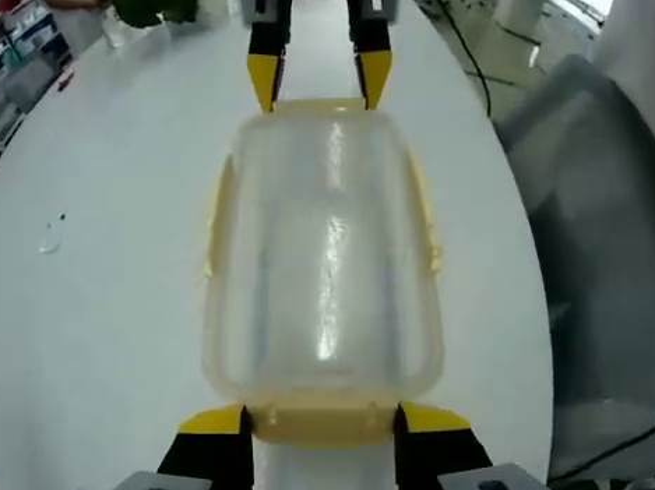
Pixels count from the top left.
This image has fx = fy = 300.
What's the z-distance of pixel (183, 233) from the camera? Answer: approximately 27.3 centimetres
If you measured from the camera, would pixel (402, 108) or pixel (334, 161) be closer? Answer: pixel (334, 161)
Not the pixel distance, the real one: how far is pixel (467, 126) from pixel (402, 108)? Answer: approximately 8.8 centimetres
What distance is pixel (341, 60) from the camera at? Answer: approximately 40.8 centimetres
